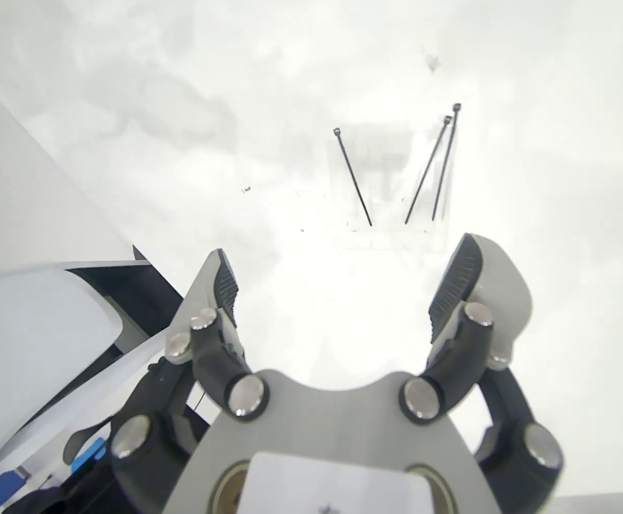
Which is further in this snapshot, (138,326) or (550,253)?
(138,326)

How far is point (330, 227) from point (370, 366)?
0.601 ft

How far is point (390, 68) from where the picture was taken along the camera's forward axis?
0.164 meters

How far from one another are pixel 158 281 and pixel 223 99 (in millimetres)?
575

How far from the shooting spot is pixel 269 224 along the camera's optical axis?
0.866 ft

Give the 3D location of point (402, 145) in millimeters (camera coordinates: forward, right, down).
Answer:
(183, 80, -98)

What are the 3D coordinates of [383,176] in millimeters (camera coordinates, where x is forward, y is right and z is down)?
(199, 67, -75)

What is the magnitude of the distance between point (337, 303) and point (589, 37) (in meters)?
0.294

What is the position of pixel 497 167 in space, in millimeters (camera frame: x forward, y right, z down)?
(164, 152, -73)

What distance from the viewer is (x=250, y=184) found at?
0.824 ft

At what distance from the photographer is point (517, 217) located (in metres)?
0.173

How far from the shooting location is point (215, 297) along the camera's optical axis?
102 millimetres

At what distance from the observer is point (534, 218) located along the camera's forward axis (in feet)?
0.552

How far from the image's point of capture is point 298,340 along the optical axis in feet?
1.044

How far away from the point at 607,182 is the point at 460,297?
0.192 m

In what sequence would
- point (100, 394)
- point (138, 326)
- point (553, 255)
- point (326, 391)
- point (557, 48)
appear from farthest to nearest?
1. point (138, 326)
2. point (100, 394)
3. point (553, 255)
4. point (557, 48)
5. point (326, 391)

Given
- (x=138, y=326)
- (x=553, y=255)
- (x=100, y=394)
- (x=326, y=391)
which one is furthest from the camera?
(x=138, y=326)

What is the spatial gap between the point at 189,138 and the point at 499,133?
0.299m

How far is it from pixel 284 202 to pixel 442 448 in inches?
8.89

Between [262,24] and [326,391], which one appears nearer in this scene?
[326,391]

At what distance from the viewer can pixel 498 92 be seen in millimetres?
145

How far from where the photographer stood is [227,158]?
0.249m
